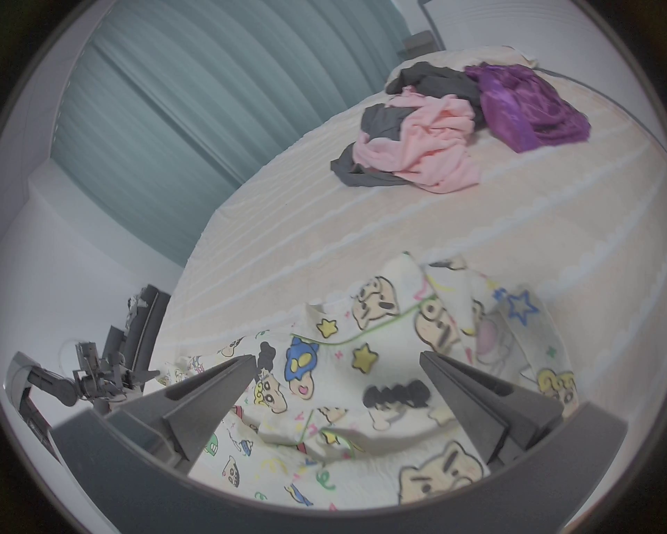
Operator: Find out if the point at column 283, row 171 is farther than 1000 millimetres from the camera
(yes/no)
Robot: No.
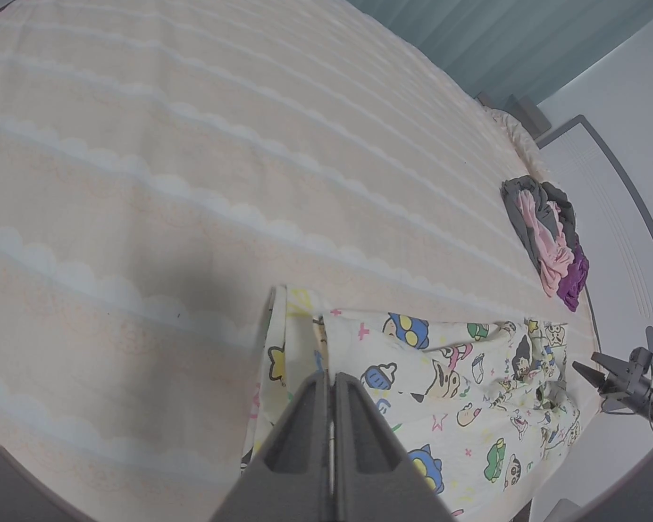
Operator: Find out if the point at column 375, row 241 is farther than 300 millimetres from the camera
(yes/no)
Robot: No.
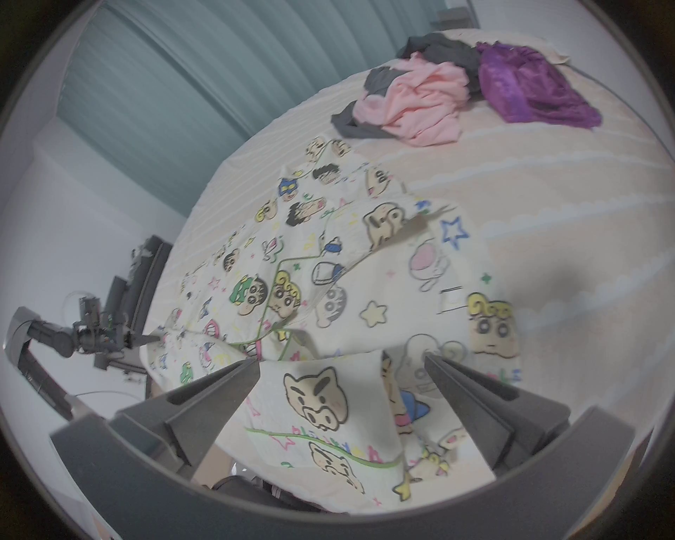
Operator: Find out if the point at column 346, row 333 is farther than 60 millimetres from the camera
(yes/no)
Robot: Yes.
